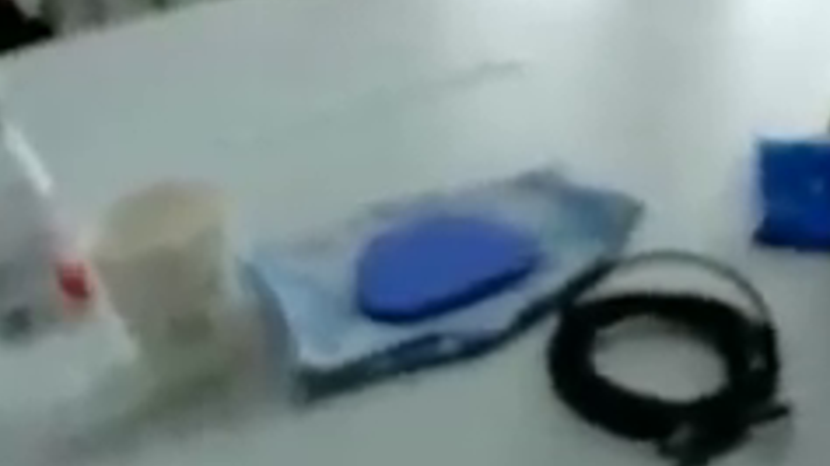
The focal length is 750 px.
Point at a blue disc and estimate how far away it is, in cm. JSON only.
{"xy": [439, 261], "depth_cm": 41.1}
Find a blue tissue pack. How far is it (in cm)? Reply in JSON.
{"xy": [579, 225], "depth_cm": 44.0}
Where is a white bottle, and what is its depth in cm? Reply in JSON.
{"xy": [29, 271], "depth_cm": 25.8}
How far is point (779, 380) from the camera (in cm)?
33.3
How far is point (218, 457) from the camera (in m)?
0.298
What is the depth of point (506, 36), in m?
0.824
